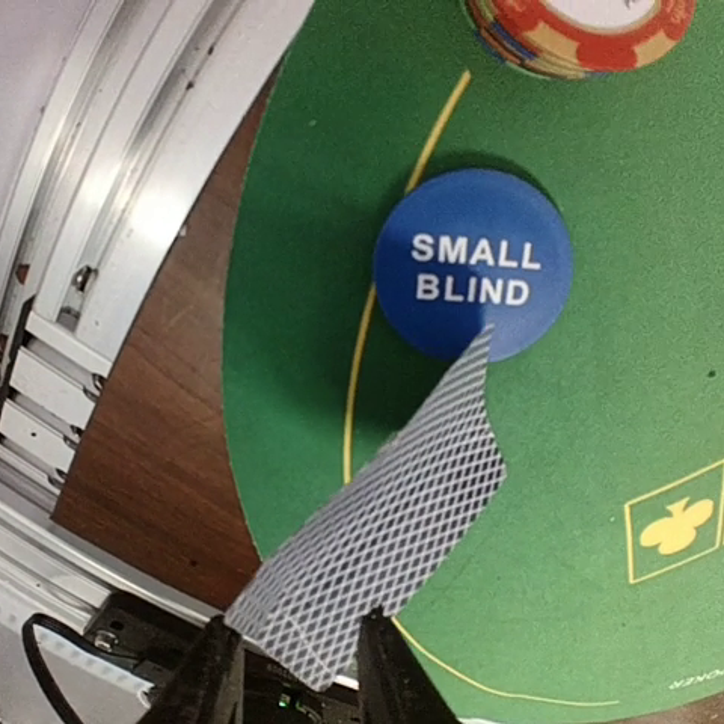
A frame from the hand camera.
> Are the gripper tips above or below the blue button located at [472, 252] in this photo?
below
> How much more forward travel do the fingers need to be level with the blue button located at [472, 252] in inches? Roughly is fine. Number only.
2
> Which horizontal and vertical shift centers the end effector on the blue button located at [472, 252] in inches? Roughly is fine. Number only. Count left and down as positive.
(-2, -3)
